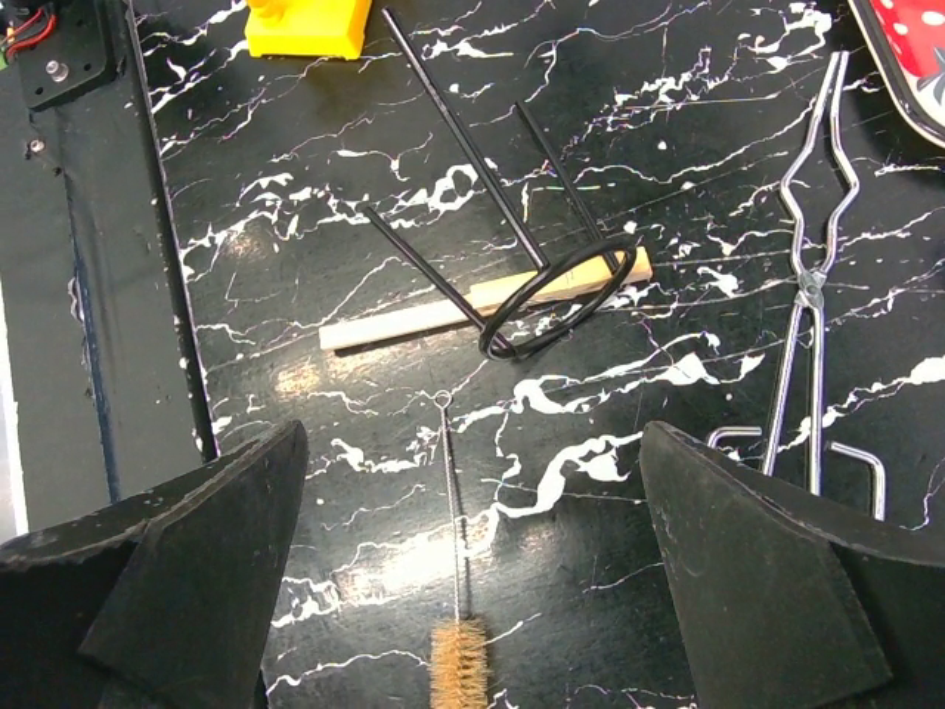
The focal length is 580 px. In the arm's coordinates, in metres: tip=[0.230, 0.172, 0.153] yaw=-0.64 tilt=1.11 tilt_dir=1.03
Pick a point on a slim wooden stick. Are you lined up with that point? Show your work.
Slim wooden stick: at (585, 279)
Going straight down, the gripper lands at: (530, 465)
Gap right in the image ≈ 0.032 m
Gap up in the image ≈ 0.087 m
Image right, in the arm's axes = (cos(yaw), sin(yaw)) = (cos(-0.64), sin(-0.64)) = (0.802, -0.597)
Image up, in the arm's axes = (-sin(yaw), cos(yaw)) = (0.597, 0.802)
Move = gap right × image right + gap up × image up = 0.032 × (0.802, -0.597) + 0.087 × (0.597, 0.802) = (0.078, 0.051) m
New position = tip + move = (0.230, 0.172) + (0.078, 0.051) = (0.308, 0.223) m
Distance to move = √(0.078² + 0.051²) = 0.093 m
Lined up (within 0.02 m)? 0.093 ≥ 0.02, so no
